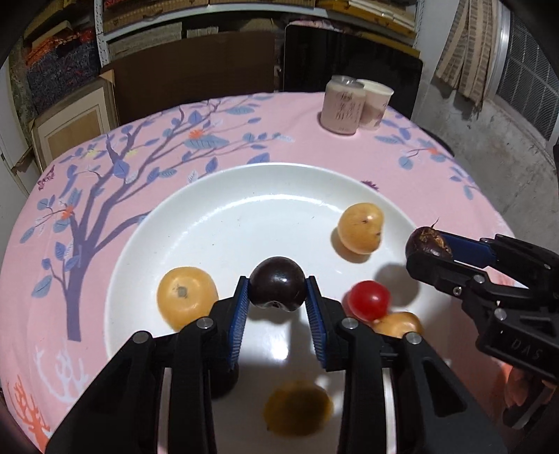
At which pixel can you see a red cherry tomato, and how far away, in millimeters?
(370, 300), 128 millimeters

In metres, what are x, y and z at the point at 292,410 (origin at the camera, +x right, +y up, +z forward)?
(0.008, -0.091, 0.080)

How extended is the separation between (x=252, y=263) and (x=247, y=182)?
7.6 centimetres

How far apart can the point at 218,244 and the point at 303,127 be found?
242mm

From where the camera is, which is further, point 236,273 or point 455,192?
point 455,192

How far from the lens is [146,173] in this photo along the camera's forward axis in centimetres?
23.7

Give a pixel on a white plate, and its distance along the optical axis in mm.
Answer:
[245,189], 195 mm

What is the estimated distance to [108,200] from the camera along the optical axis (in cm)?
20.3

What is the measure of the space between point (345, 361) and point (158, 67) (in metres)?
1.199

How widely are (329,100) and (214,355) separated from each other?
345mm

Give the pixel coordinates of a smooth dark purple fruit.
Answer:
(278,279)

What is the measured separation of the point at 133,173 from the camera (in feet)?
0.779

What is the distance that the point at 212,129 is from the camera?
0.972ft

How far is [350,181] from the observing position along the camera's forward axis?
194 mm

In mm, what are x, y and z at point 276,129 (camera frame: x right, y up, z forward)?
(0, 153, 304)

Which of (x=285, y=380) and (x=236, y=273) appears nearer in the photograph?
(x=285, y=380)

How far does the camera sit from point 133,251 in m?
0.136

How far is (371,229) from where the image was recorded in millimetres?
151

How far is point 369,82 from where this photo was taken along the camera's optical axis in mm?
303

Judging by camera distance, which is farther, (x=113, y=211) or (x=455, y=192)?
(x=455, y=192)
